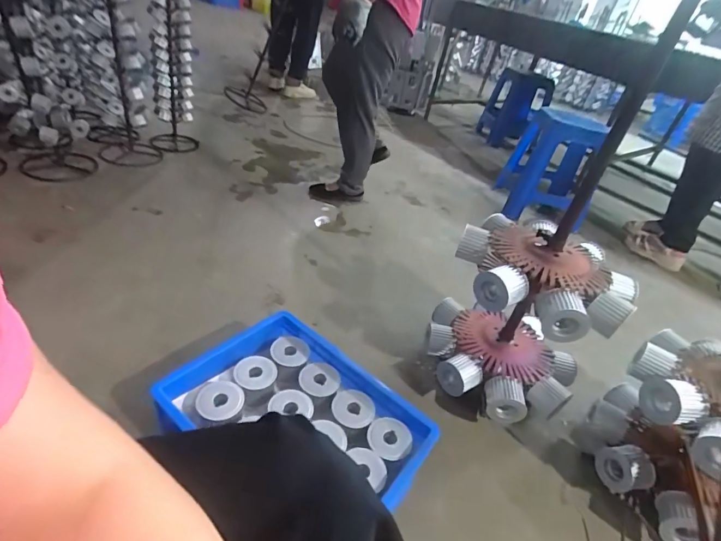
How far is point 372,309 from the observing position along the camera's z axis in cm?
108.6

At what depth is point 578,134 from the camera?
1647mm

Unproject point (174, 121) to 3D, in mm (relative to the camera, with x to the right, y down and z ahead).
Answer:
(-782, -626, 1695)

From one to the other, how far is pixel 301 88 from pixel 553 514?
2.600 m

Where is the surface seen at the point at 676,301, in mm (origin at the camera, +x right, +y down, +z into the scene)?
(1048, 104, 1337)

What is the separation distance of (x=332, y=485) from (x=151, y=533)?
0.368ft

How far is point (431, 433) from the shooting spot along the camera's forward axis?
2.275 ft

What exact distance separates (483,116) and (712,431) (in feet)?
7.986

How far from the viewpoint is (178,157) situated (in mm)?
1628

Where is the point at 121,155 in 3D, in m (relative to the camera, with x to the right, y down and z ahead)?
(-0.911, -0.437, 1.533)

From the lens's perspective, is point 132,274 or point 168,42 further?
point 168,42

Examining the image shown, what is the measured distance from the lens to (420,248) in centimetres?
140.7

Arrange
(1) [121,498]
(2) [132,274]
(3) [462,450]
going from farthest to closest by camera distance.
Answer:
(2) [132,274], (3) [462,450], (1) [121,498]

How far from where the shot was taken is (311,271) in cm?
124.2

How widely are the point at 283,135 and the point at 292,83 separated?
69.2 centimetres

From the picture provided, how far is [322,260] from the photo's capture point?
128.3cm

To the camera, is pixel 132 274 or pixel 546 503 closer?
pixel 546 503

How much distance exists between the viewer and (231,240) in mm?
1316

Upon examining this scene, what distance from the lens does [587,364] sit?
4.702ft

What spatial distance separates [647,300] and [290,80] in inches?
89.95

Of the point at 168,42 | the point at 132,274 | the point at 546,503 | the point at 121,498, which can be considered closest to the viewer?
the point at 121,498

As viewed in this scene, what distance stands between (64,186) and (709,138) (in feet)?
6.908
